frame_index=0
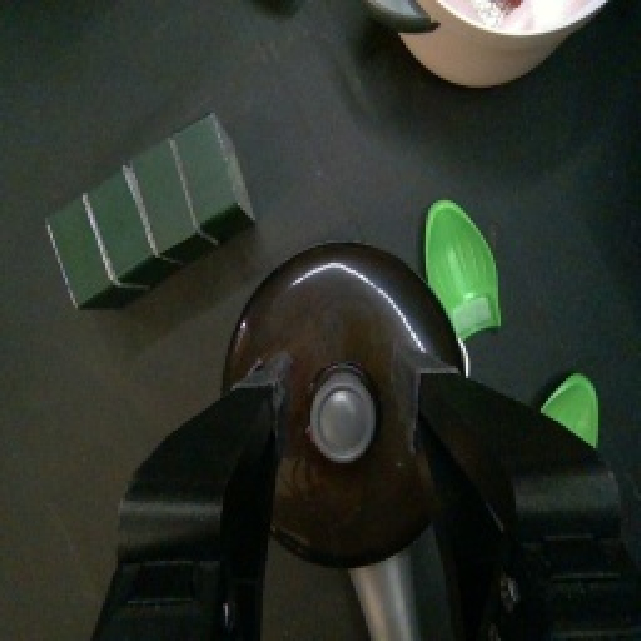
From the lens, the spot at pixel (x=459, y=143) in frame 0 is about two hundred nine millimetres away.
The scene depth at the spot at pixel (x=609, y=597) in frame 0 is sixty-five millimetres.
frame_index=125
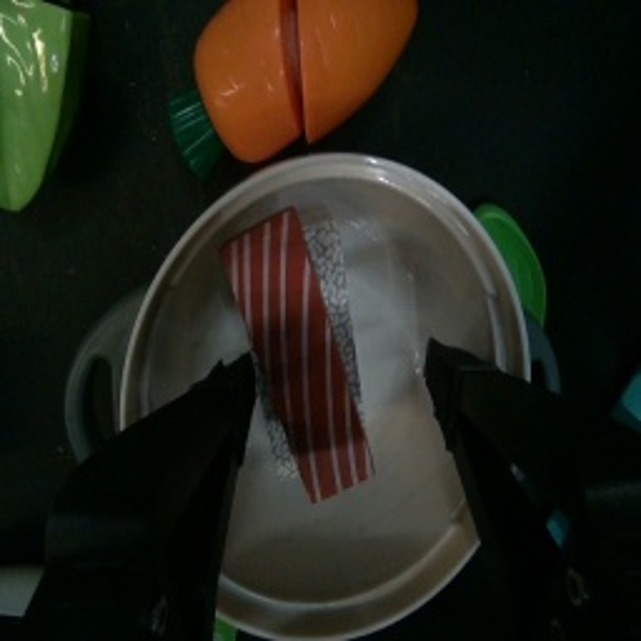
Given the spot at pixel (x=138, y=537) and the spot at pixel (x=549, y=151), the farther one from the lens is the spot at pixel (x=549, y=151).
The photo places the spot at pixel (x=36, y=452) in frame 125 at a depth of one hundred fifty-three millimetres.
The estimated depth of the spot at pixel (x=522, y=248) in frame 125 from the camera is one hundred fifty-three millimetres.
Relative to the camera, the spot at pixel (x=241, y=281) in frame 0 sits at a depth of two hundred thirteen millimetres.
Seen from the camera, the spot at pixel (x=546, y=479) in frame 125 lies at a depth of eighty-one millimetres.
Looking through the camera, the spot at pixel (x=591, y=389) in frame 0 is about one hundred ninety-eight millimetres away.
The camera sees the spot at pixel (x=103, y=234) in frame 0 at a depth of one hundred seventy-nine millimetres.
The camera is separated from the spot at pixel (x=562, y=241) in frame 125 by one hundred sixty-six millimetres.
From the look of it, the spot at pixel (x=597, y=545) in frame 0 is seventy-one millimetres from the camera.
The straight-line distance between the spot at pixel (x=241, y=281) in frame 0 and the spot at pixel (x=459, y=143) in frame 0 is one hundred twenty-nine millimetres.
